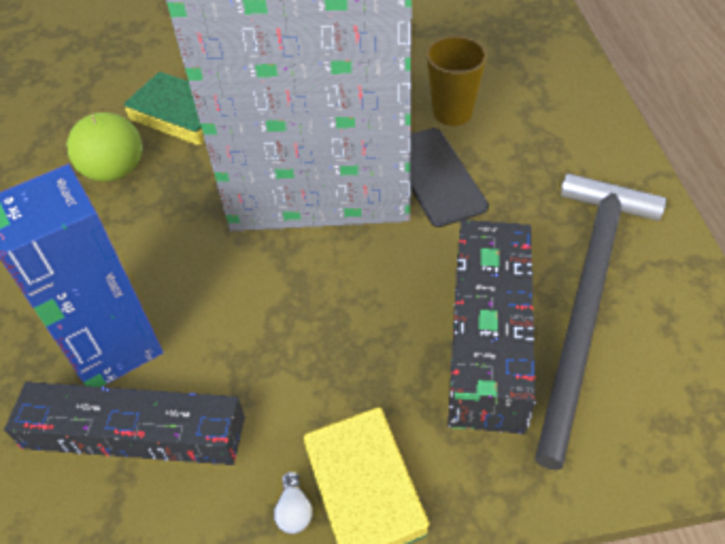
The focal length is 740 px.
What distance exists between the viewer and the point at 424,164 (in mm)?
871

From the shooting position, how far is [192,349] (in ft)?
2.448

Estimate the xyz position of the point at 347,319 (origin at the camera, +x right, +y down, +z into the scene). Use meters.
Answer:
(-0.015, 0.047, 0.758)

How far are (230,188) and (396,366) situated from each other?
9.92 inches

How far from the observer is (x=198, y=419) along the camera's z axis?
0.656m

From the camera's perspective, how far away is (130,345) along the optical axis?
708 mm

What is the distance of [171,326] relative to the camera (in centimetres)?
76.3

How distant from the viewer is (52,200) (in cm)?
58.3

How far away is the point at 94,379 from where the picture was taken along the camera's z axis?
0.713 meters

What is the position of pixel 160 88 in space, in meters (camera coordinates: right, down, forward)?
(-0.257, -0.235, 0.944)

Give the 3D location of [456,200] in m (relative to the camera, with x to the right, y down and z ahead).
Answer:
(0.106, -0.081, 0.835)

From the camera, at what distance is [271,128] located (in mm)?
711

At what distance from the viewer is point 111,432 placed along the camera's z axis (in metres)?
0.654

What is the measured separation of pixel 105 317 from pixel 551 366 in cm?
41.1
